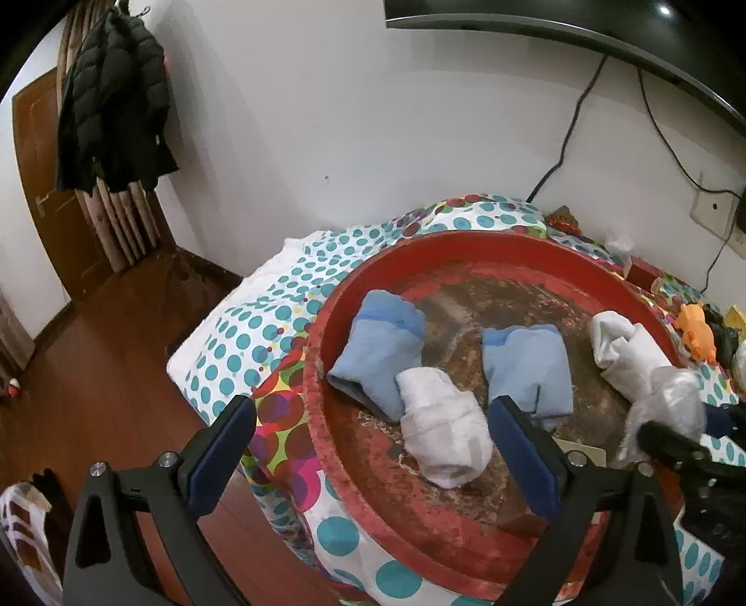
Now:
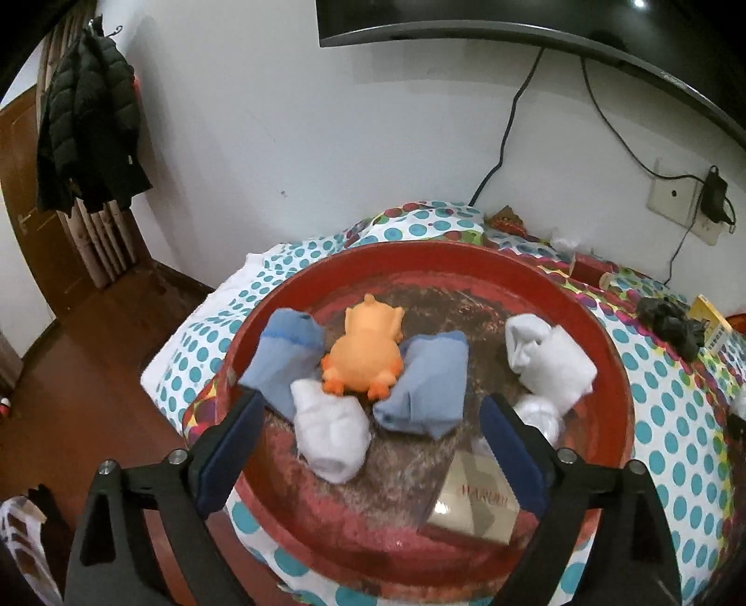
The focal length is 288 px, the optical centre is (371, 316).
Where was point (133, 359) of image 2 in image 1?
[153, 346]
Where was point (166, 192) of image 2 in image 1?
[194, 177]
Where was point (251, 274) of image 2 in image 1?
[290, 259]
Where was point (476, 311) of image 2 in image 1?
[554, 306]
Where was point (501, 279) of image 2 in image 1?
[572, 276]
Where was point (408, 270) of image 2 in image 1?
[483, 261]
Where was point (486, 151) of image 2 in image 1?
[546, 150]
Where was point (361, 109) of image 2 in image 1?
[419, 97]
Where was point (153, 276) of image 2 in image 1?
[176, 260]
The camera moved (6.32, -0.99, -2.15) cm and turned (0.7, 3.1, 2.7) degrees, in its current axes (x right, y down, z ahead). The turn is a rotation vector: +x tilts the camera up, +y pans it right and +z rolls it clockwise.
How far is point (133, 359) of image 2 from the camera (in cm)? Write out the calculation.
Same point in image 1: (153, 346)
Lens distortion: too large to triangulate
Depth ≈ 111.0 cm
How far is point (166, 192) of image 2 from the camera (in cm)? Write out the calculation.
Same point in image 1: (194, 177)
Lens distortion: too large to triangulate
Depth ≈ 95.4 cm
